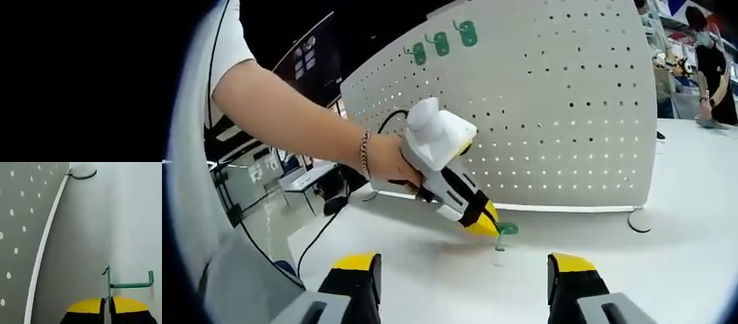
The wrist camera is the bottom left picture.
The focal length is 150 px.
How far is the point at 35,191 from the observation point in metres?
0.163

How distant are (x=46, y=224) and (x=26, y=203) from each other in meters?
0.057

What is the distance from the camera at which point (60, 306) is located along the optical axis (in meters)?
0.147

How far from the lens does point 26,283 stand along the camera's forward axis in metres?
0.149

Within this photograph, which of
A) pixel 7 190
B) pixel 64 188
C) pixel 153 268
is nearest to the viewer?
pixel 7 190

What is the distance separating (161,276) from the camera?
139 millimetres

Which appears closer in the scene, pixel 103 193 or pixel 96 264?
pixel 96 264

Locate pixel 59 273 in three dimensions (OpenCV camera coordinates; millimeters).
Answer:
(-26, 36, 168)

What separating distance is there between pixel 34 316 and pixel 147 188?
252 millimetres

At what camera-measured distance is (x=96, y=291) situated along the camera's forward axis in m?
0.149

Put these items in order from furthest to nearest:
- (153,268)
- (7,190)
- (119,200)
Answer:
1. (119,200)
2. (153,268)
3. (7,190)

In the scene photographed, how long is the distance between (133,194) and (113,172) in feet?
0.246

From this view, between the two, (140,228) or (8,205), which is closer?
(8,205)

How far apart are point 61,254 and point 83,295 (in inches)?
2.30

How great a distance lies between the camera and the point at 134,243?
0.168 metres

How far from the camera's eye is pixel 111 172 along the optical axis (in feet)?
0.829

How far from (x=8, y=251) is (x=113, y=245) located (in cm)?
11.9

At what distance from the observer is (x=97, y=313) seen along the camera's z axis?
82 millimetres

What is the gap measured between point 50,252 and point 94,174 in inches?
6.82

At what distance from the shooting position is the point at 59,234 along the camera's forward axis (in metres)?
0.198

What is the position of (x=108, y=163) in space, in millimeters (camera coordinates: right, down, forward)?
(55, -173, 275)

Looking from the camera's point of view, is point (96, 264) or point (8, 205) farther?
point (96, 264)

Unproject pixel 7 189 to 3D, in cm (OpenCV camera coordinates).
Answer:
(-6.9, -4.6, 11.4)
